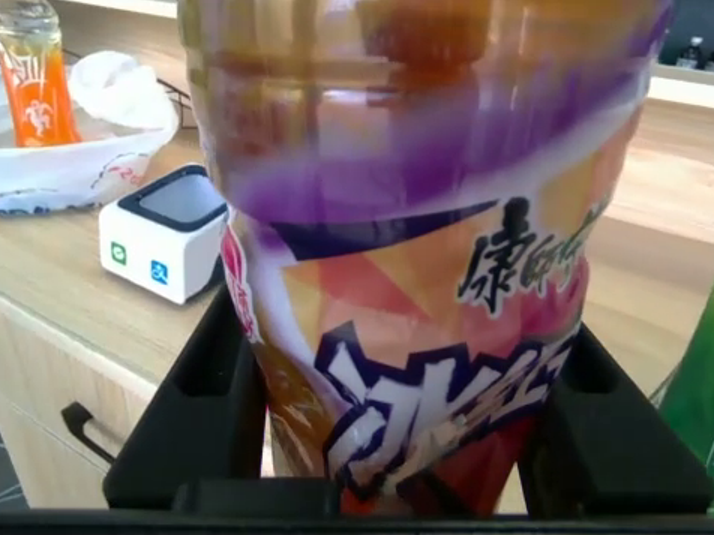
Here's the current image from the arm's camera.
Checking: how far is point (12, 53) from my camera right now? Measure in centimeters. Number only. 51.7
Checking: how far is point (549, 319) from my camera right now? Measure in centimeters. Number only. 7.4
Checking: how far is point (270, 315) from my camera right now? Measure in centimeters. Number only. 7.4
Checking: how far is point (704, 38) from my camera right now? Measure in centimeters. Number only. 174.2
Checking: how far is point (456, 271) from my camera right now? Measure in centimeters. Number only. 6.5
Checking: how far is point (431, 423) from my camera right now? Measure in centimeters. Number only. 7.6
